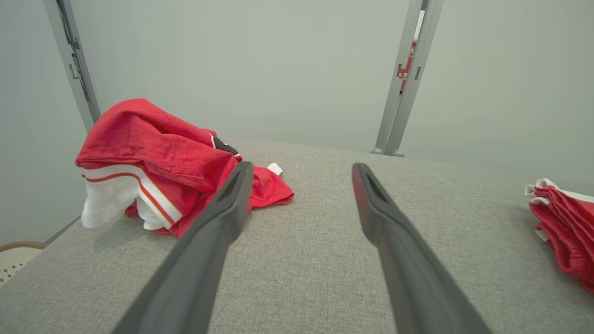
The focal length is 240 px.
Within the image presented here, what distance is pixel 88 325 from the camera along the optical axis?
0.185 meters

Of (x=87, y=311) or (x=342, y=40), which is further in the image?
(x=342, y=40)

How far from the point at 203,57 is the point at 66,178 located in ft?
1.581

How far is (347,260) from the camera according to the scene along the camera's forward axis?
24.3 cm

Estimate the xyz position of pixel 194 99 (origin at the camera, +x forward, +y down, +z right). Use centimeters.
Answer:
(75.8, -21.8, -32.7)

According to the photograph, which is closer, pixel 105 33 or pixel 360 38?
pixel 360 38

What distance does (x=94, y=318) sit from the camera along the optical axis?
0.621ft

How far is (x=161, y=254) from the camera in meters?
0.242

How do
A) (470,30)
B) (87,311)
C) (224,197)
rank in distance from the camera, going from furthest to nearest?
1. (470,30)
2. (87,311)
3. (224,197)

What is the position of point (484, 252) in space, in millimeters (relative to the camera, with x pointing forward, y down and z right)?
(259, 93, 204)

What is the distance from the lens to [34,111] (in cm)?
49.0

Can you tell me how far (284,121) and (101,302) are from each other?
636 mm

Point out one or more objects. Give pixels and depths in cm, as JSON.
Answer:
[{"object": "jersey", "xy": [163, 160], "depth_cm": 21.3}]

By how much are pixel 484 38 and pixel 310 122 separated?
0.505 meters

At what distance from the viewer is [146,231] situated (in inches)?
10.47

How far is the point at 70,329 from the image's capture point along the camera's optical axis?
7.11 inches

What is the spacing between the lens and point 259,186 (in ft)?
0.989

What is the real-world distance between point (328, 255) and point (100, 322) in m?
0.202
